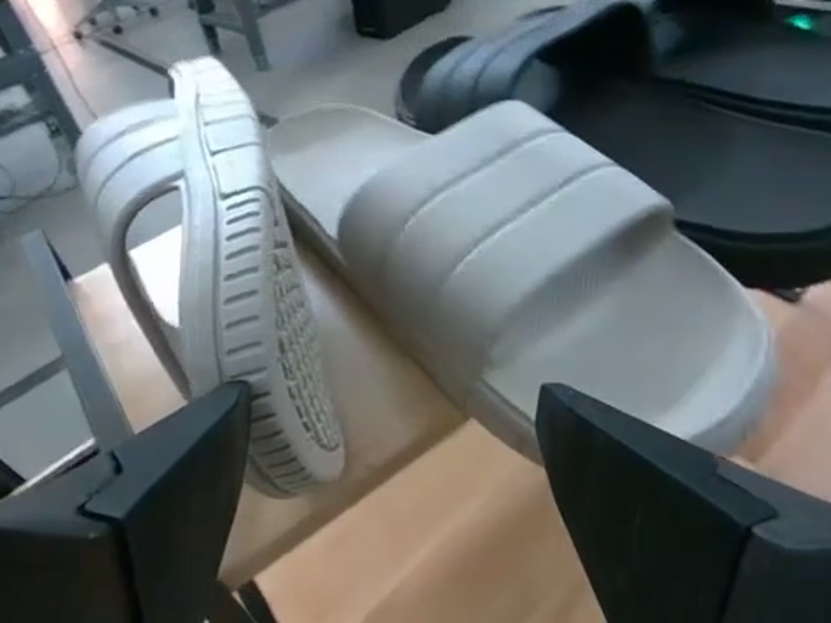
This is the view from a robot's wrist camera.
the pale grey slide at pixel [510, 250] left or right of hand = right
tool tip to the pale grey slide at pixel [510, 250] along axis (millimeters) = 73
